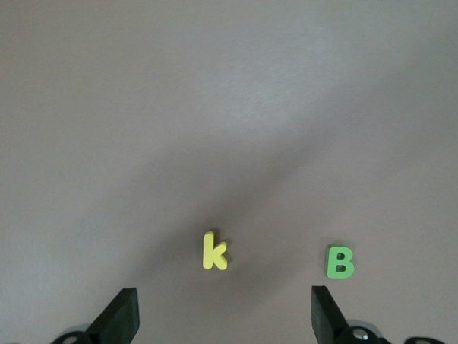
In this picture, the chunky bright green toy letter at (339, 268) is left of the gripper or right? right
Give the along-axis distance from the fingertip plane to the yellow letter at (213, 253). Give it in inches. No need to be exact. 4 inches
How far forward of the tool tip is the chunky bright green toy letter at (339, 268), along the tool axis? Give it in inches. No need to be exact. 4 inches
